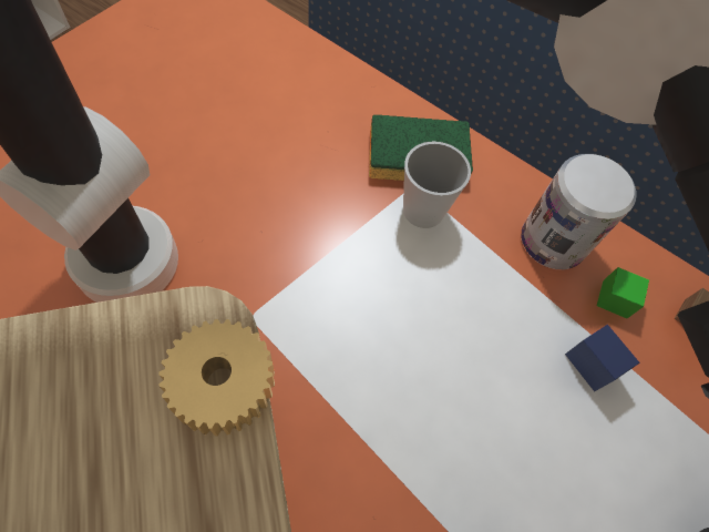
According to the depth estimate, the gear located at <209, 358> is 243mm from the camera.
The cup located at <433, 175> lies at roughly 591mm from the camera.
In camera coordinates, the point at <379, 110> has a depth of 674mm.
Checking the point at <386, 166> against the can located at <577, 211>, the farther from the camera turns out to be the point at <386, 166>.
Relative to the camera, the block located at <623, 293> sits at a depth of 542mm.
